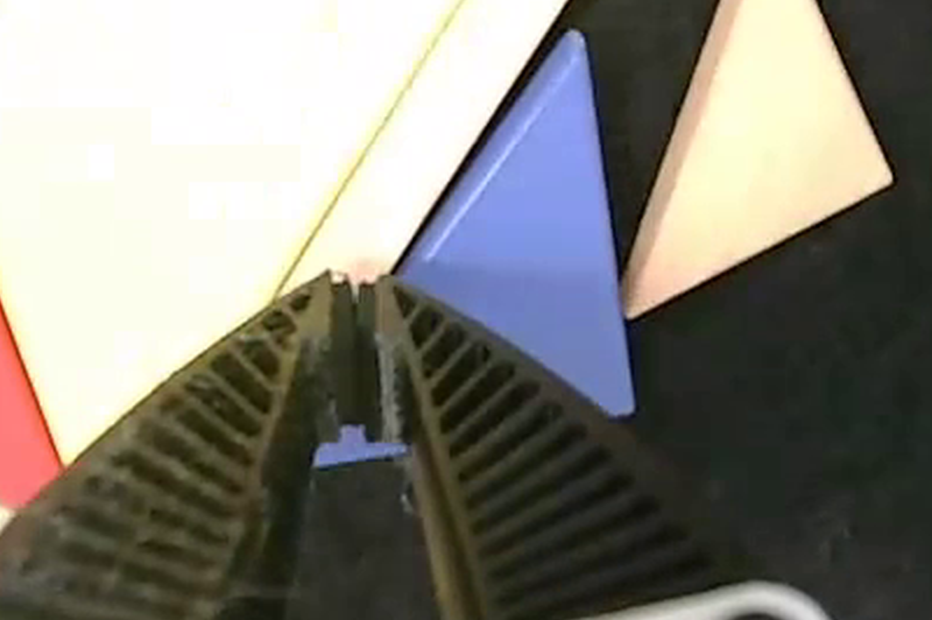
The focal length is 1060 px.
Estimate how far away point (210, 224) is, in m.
0.127
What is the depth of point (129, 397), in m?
0.133
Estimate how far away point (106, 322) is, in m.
0.130
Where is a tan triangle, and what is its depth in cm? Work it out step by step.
Location: (772, 148)
Opposite edges: (681, 107), (889, 182)
Size in pixels = sqrt((889 - 681)^2 + (182 - 107)^2) = 221 px
Physical size: about 2.8 cm
Depth = focal length * physical size / size in pixels = 1060 * 2.8 / 221 = 13.4 cm
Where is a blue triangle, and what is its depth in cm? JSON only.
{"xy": [513, 250], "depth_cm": 12.8}
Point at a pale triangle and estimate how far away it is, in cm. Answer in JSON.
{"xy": [152, 148], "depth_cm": 12.4}
